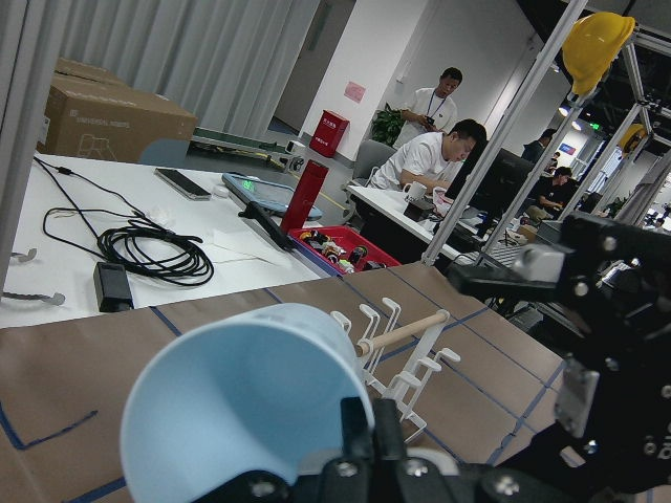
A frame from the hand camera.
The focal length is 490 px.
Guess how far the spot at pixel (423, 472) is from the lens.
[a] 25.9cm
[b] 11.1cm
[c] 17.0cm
b
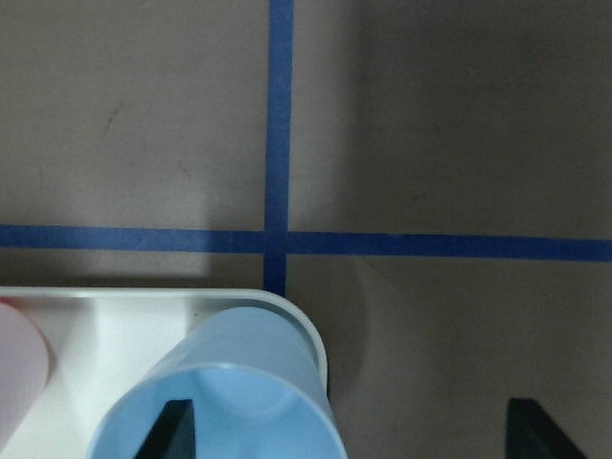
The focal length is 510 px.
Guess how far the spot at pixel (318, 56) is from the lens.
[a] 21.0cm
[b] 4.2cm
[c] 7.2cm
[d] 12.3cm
a
